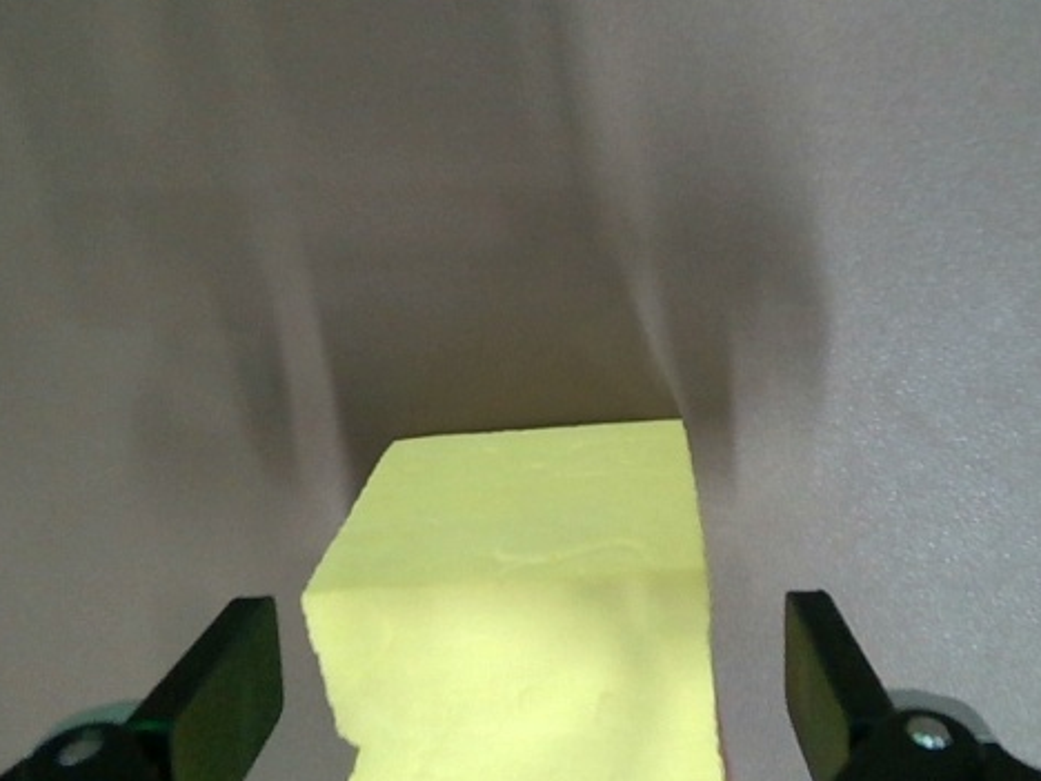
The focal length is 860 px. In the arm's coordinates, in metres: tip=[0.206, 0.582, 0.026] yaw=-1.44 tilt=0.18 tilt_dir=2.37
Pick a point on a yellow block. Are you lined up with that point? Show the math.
Yellow block: at (508, 592)
Where the gripper would land: (533, 603)
Offset right in the picture ≈ 0.003 m
Offset up in the picture ≈ 0.024 m
Picture right, in the arm's axes = (cos(yaw), sin(yaw)) = (cos(-1.44), sin(-1.44)) = (0.130, -0.991)
Picture up, in the arm's axes = (-sin(yaw), cos(yaw)) = (0.991, 0.130)
Move = offset right × picture right + offset up × picture up = 0.003 × (0.130, -0.991) + 0.024 × (0.991, 0.130) = (0.024, 0.000) m
Target = tip + move = (0.206, 0.582) + (0.024, 0.000) = (0.230, 0.582) m
Distance to move = √(0.024² + 0.000²) = 0.024 m
Lined up (within 0.02 m)? 0.024 ≥ 0.02, so no
